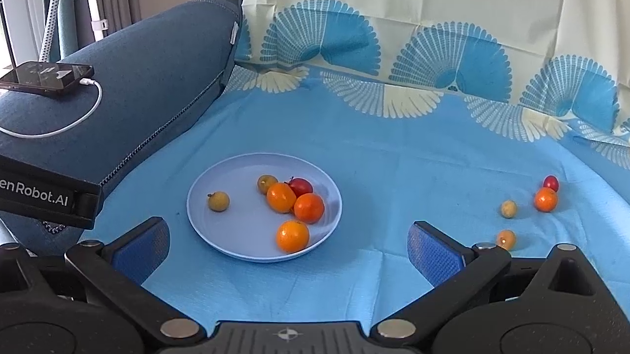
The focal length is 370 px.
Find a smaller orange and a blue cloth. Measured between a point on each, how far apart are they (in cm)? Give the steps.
Smaller orange: at (291, 235), depth ≈ 40.6 cm
Blue cloth: at (439, 169), depth ≈ 55.7 cm
Offset across the image ≈ 24.5 cm
Depth offset = 55.7 - 40.6 = 15.1 cm
Straight-line distance = sqrt(offset across the image^2 + depth offset^2) = sqrt(24.5^2 + 15.1^2) = 28.8 cm
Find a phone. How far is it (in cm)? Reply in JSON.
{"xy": [41, 77], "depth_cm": 42.8}
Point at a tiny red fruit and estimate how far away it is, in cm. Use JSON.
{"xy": [299, 186], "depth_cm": 48.9}
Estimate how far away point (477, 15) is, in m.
0.67
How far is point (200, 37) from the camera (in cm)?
70.1
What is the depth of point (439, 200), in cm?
49.7
